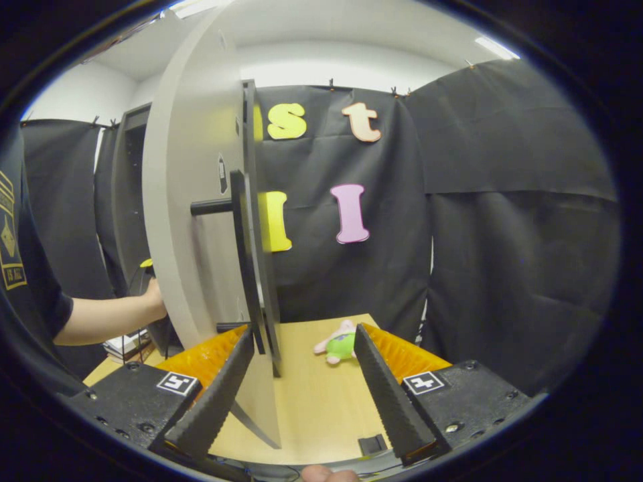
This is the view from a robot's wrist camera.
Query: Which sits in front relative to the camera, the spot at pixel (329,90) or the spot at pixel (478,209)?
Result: the spot at pixel (478,209)
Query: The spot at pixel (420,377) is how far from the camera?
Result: 2.6 in
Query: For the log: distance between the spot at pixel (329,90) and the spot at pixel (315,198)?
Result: 26.2 in
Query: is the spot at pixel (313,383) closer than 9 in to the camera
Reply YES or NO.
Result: NO
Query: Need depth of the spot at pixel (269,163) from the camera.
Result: 32.9 in
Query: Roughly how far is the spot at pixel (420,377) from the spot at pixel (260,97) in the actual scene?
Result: 46.0 in
